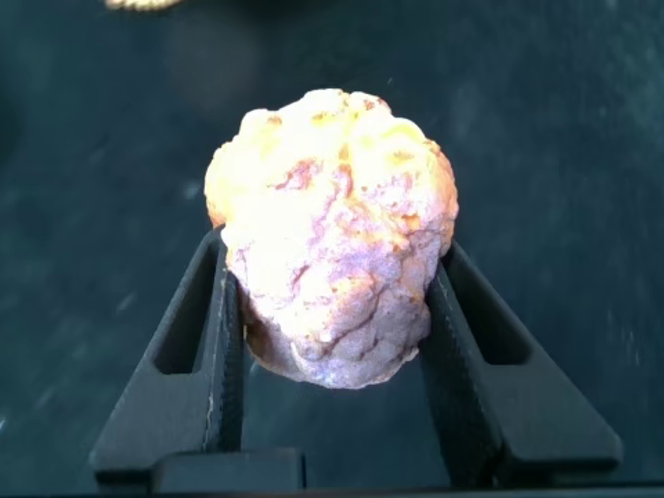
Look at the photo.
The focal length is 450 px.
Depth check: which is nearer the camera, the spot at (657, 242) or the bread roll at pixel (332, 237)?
That would be the bread roll at pixel (332, 237).
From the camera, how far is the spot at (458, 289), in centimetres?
It's roughly 10.2 centimetres from the lens.
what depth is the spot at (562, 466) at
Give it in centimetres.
It's about 6.9 centimetres away.
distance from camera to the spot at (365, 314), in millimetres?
It's roughly 92 millimetres from the lens.
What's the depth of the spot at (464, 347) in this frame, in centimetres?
The spot at (464, 347) sits about 8.5 centimetres away.
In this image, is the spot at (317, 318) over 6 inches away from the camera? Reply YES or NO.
NO
